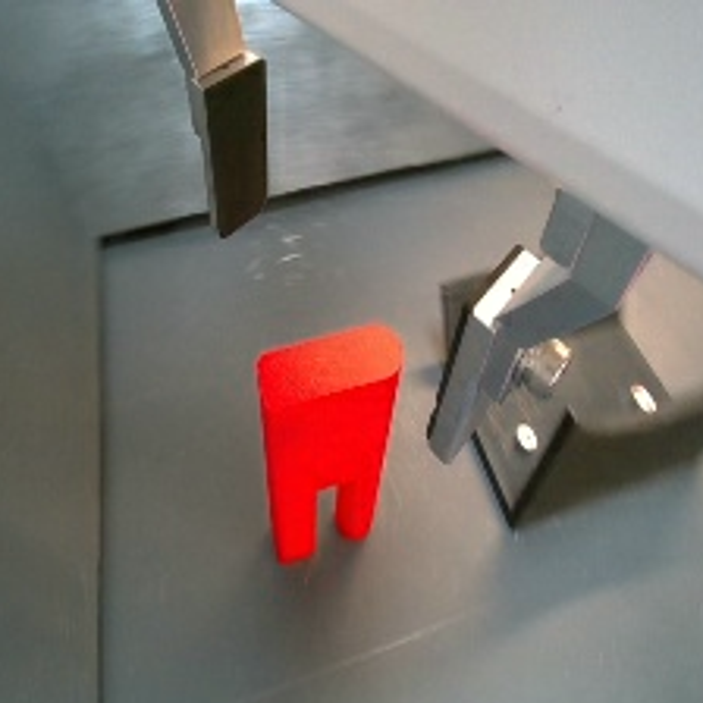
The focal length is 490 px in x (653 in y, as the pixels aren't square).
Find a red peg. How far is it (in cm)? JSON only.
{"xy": [324, 403], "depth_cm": 17.3}
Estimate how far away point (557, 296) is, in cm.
9.2
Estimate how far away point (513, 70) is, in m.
0.066
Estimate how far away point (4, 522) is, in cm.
21.2
